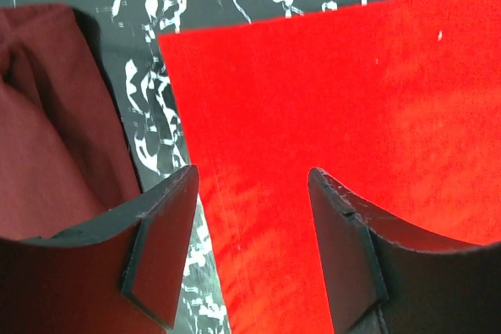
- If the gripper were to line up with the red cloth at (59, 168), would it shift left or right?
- Left.
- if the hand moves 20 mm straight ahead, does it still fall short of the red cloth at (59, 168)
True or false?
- True.
